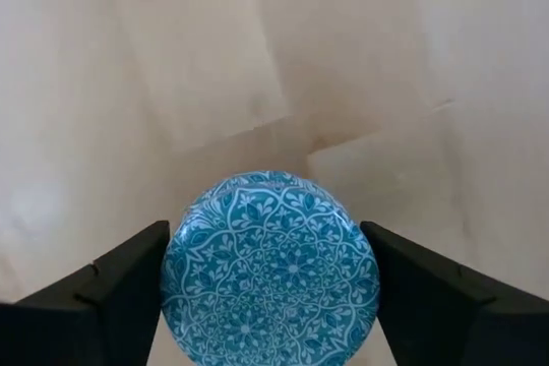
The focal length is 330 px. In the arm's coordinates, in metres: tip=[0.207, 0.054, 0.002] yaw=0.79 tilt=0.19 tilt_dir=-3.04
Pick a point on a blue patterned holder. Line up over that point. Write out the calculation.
Blue patterned holder: pixel (269, 286)
Where the gripper would land: (267, 238)
Offset right in the picture: about 0.002 m
Offset up in the picture: about -0.001 m
Picture right, in the arm's axes = (cos(yaw), sin(yaw)) = (cos(0.79), sin(0.79)) = (0.704, 0.710)
Picture up, in the arm's axes = (-sin(yaw), cos(yaw)) = (-0.710, 0.704)
Move = offset right * picture right + offset up * picture up = 0.002 * (0.704, 0.710) + (-0.001) * (-0.710, 0.704) = (0.002, 0.001) m
Goal = tip + move = (0.207, 0.054) + (0.002, 0.001) = (0.209, 0.055) m
Distance to move = sqrt(0.002^2 + 0.001^2) = 0.002 m
Lined up to begin with (within 0.02 m)? 0.002 < 0.02, so yes
